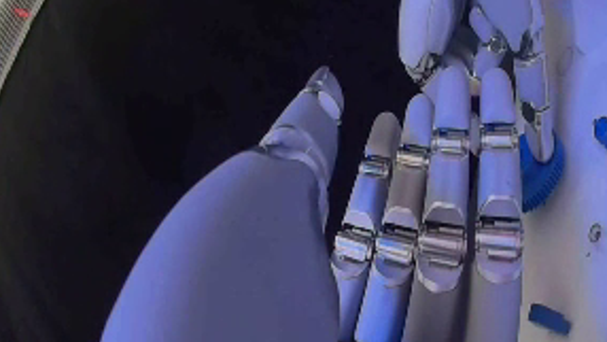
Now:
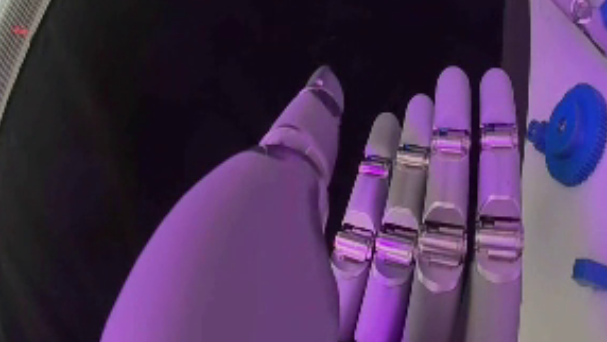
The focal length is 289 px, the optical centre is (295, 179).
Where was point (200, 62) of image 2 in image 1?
[199, 64]
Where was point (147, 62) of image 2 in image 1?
[146, 58]
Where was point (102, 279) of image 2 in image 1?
[91, 267]
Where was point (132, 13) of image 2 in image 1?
[134, 7]
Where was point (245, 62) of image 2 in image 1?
[242, 69]
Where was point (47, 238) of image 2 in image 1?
[37, 222]
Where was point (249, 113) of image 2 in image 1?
[244, 119]
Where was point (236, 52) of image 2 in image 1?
[235, 57]
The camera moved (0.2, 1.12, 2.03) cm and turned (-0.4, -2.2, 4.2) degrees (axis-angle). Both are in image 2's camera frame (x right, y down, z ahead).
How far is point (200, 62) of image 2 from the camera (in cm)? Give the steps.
Same point in image 1: (199, 64)
Lens distortion: too large to triangulate
Depth by eye ≈ 68.0 cm
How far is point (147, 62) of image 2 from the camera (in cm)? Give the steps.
Same point in image 1: (146, 58)
Lens distortion: too large to triangulate
Depth by eye ≈ 72.1 cm
